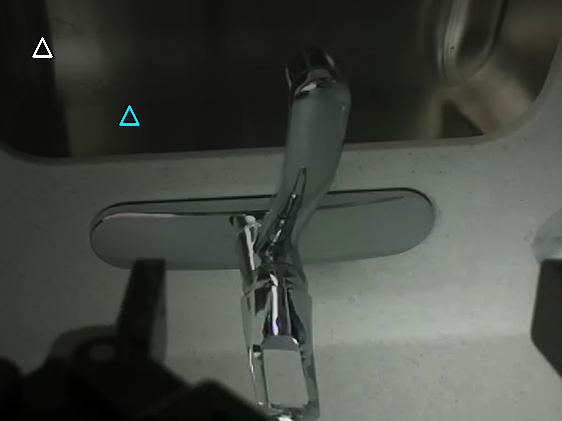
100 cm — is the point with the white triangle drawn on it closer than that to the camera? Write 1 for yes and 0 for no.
1
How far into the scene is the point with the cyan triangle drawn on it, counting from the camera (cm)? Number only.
55.8
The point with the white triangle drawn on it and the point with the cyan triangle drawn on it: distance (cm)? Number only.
8.8
